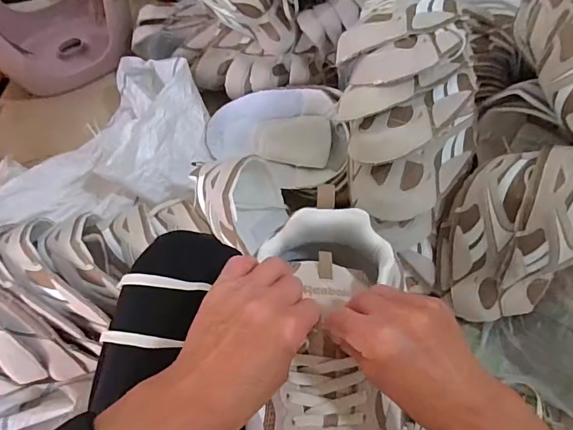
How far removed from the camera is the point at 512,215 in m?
0.54

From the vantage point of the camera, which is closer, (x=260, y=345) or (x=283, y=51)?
(x=260, y=345)

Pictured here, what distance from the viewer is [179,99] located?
76.0cm

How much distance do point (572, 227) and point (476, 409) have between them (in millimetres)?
362

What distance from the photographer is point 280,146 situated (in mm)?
795

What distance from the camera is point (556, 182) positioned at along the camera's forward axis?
0.51 m

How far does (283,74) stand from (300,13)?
0.351ft

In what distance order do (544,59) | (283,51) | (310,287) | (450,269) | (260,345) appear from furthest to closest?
(283,51) → (450,269) → (544,59) → (310,287) → (260,345)

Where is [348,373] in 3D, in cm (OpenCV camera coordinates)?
(4.6, 11.8, 31.2)

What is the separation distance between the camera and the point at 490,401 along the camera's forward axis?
0.25 metres

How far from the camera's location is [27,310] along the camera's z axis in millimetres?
524

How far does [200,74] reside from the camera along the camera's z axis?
0.86 m

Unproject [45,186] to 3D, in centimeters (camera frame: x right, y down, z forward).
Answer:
(-39.0, -4.4, 70.8)

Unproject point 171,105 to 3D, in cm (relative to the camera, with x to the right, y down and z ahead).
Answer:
(-19.4, -18.4, 74.9)

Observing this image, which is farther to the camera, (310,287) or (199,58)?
(199,58)

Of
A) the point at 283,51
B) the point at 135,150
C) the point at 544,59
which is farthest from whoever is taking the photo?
the point at 283,51

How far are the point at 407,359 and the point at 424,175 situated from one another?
386 mm

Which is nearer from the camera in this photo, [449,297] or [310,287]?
[310,287]

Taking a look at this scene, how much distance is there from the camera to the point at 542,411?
2.132 feet

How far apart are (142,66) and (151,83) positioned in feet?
0.12

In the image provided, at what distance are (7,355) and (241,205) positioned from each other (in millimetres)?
350

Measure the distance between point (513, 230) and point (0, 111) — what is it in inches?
38.70

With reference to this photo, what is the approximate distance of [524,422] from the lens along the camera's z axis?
0.799 ft
